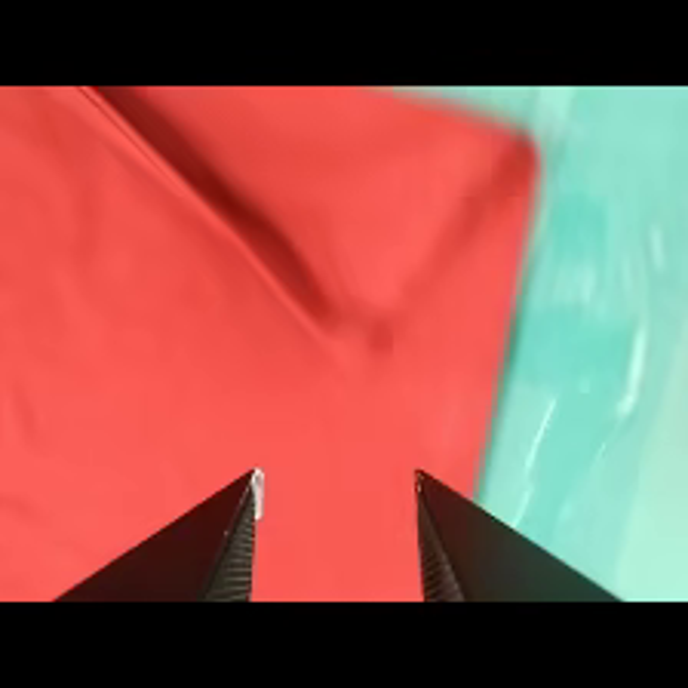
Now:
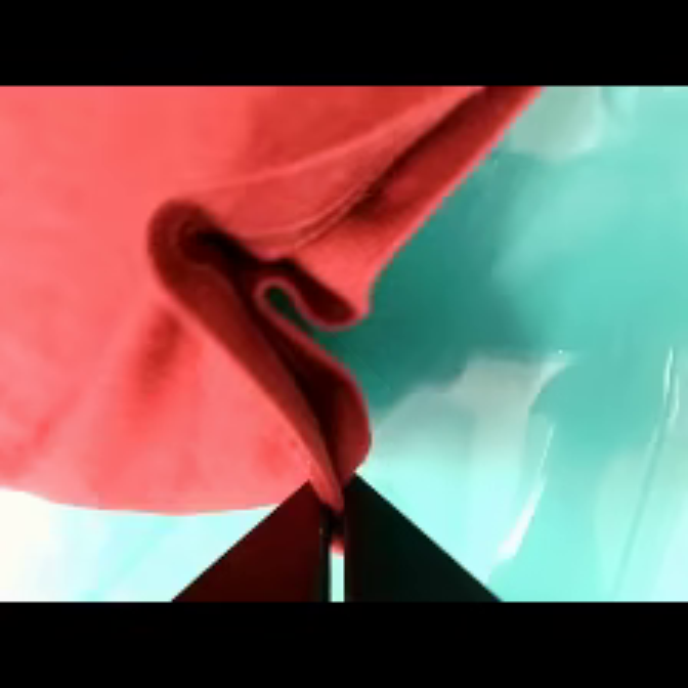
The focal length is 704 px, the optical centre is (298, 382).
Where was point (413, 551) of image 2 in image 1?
on the gripper
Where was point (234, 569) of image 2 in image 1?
on the gripper
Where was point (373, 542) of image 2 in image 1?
on the gripper
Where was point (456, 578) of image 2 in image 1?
on the gripper
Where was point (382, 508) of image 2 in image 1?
on the gripper
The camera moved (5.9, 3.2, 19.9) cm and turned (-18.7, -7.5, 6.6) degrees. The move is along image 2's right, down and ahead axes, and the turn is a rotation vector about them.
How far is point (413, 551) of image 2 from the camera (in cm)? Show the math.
Same point in image 1: it moves with the camera, so can't triangulate
Depth by eye ≈ 14.4 cm
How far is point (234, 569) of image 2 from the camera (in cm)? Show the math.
Same point in image 1: it moves with the camera, so can't triangulate
Depth by eye ≈ 13.7 cm
